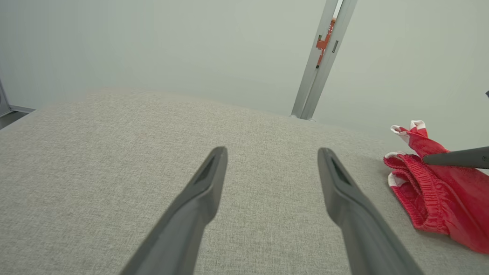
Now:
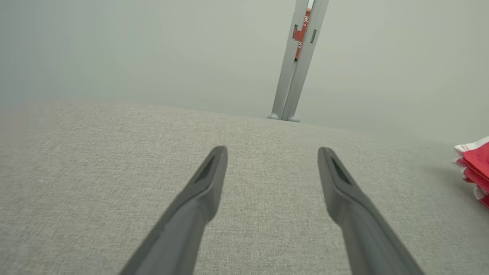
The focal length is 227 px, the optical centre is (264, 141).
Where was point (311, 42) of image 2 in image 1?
[332, 51]
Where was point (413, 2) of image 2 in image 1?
[431, 20]
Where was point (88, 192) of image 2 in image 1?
[157, 156]
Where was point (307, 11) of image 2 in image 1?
[332, 20]
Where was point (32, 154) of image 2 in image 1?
[110, 126]
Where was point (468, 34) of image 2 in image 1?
[483, 52]
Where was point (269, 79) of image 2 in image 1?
[291, 82]
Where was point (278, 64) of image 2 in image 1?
[300, 69]
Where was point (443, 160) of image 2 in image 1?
hidden
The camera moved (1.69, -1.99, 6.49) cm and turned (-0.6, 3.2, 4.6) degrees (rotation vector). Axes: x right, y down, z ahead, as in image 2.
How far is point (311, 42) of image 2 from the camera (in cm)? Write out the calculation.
In image 1: (332, 51)
Lens distortion: small
Corrected for the turn = (332, 51) rotated by (0.6, -3.2, -4.6) degrees = (311, 45)
Shift in y = 45 - 42 = 3 px, too small to triangulate
Estimated depth ≈ 62.0 cm
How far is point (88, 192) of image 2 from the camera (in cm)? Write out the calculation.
In image 1: (157, 156)
Lens distortion: too large to triangulate
Estimated depth ≈ 19.9 cm
